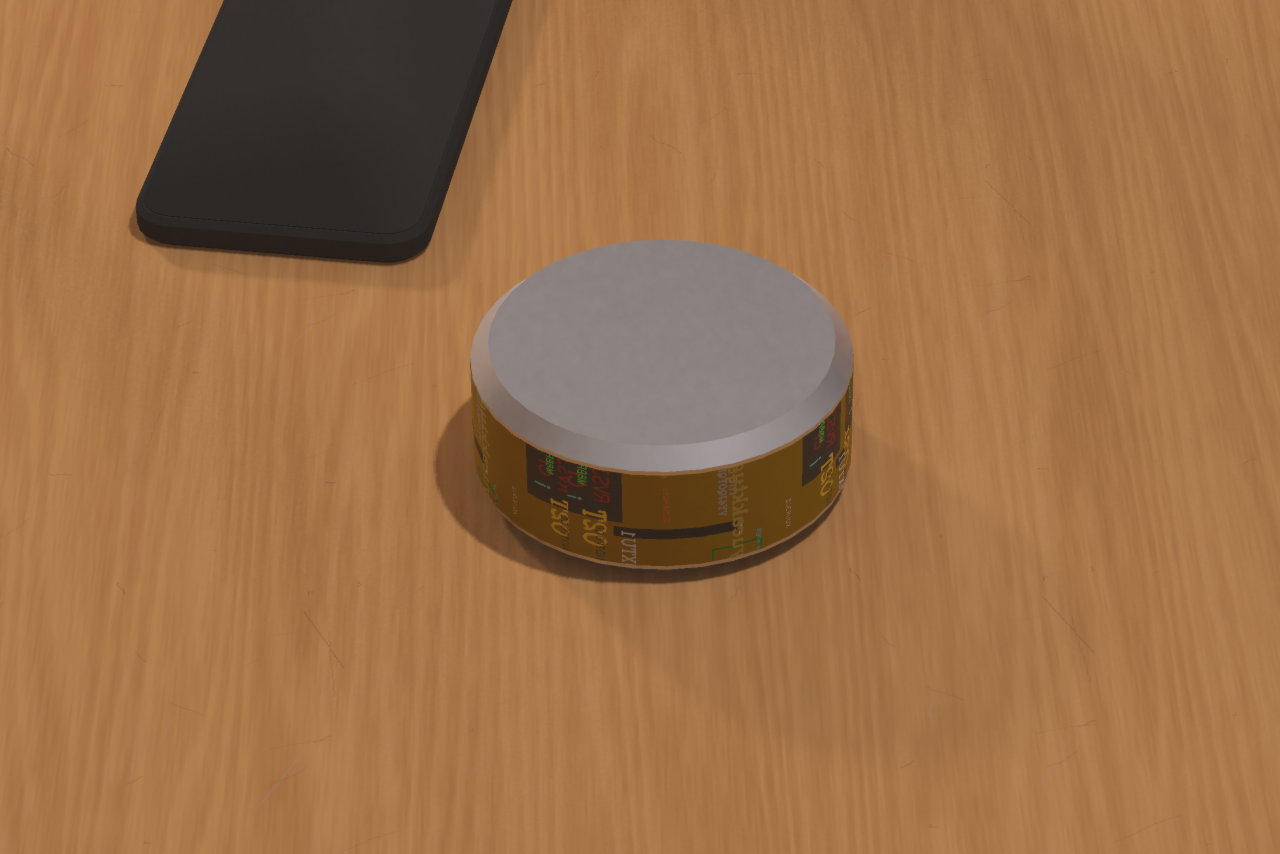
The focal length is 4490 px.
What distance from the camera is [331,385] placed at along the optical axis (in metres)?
1.041

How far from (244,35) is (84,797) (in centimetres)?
28.0

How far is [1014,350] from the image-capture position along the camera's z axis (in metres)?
1.048

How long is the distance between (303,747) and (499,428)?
0.286 ft

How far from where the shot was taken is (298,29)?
1.147 meters

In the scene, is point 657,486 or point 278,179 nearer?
point 657,486

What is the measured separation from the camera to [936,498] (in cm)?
100.5

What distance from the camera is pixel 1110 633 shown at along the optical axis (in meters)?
0.967

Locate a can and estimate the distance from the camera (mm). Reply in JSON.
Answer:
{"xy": [662, 405], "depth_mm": 975}

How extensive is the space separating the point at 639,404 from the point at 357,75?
7.46 inches

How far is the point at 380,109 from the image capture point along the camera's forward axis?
111.7cm

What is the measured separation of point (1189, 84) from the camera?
3.731 feet

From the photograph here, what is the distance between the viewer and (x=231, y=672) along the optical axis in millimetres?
960

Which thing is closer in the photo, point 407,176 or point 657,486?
point 657,486

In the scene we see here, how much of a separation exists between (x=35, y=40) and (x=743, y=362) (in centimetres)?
26.3

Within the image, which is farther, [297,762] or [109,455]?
[109,455]

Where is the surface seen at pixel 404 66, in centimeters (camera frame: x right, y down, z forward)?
(-5.9, -9.1, 113.3)

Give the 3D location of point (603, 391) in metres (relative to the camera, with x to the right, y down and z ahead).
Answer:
(-0.008, -0.008, 0.979)
